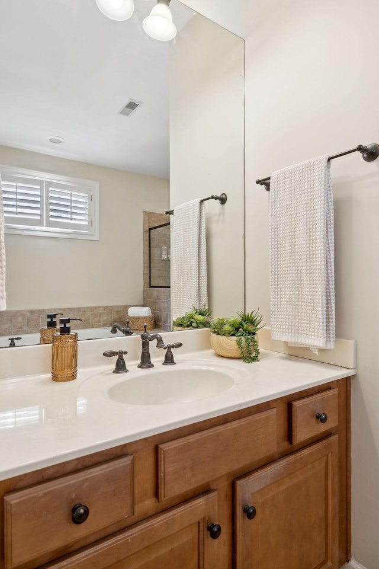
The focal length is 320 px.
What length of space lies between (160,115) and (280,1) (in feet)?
2.47

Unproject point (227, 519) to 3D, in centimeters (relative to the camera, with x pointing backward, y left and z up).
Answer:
(-85, -10, -61)

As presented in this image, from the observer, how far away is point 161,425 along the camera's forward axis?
28.4 inches

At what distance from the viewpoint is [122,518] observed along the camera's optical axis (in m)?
0.68

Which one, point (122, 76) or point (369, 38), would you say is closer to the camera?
point (369, 38)

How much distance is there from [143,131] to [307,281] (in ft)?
2.99

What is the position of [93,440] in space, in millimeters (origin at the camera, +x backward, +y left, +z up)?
(-649, 193, -313)

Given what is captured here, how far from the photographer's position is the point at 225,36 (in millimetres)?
1637

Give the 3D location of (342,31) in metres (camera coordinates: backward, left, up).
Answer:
(-1.18, -0.56, 0.92)

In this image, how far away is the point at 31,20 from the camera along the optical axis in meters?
1.13

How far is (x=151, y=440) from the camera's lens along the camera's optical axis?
730 mm

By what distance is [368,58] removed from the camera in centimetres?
111

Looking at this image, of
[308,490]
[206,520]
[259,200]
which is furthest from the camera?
[259,200]

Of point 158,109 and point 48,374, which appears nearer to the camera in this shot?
point 48,374

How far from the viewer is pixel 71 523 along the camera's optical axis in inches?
24.2

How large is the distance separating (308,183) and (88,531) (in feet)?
4.00

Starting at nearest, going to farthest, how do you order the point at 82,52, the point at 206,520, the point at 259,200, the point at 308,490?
the point at 206,520 < the point at 308,490 < the point at 82,52 < the point at 259,200

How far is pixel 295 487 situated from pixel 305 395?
28 centimetres

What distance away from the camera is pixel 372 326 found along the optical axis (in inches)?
43.5

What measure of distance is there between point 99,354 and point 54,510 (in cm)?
65

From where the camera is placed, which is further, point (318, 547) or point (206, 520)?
point (318, 547)

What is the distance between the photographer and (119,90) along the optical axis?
1.30 metres

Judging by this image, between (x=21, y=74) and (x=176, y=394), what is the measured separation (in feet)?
4.08
